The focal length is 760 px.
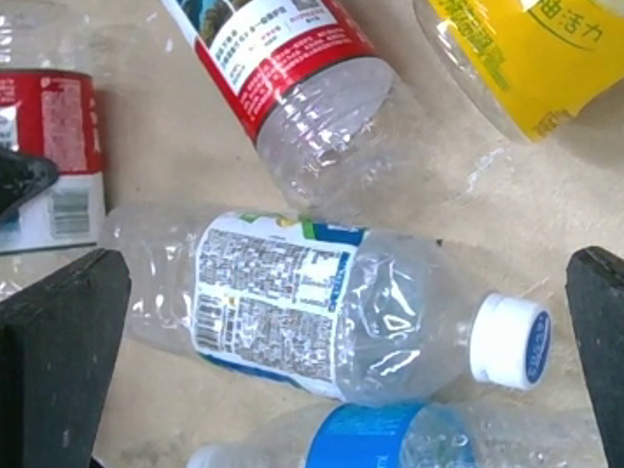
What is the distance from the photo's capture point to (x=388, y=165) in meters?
0.294

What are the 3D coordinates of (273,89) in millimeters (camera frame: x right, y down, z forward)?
(-14, -54, 279)

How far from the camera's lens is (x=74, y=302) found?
0.405ft

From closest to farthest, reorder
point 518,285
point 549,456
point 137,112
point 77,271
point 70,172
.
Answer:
point 77,271 → point 549,456 → point 518,285 → point 70,172 → point 137,112

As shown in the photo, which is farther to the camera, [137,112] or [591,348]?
[137,112]

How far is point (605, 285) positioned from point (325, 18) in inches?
7.51

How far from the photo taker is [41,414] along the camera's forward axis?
0.112 metres

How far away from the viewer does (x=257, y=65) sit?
0.928 ft

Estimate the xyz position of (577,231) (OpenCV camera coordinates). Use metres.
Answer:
(0.099, -0.001, 0.277)

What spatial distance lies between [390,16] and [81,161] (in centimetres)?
17.0

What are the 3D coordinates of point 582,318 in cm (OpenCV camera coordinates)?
(5.0, 1.6, 13.9)

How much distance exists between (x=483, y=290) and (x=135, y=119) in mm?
227

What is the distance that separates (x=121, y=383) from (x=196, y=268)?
149 millimetres

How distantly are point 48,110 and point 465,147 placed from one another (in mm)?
204

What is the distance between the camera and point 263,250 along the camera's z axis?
0.932 ft

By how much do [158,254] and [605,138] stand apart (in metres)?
0.182

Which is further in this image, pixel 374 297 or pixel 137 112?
pixel 137 112

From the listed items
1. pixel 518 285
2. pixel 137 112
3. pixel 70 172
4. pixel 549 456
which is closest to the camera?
pixel 549 456

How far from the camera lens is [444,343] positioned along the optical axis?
0.841 ft

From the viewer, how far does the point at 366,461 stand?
266 millimetres

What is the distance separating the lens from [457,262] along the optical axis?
285mm

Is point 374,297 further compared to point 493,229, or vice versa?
point 493,229

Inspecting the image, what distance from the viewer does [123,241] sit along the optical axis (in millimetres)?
331
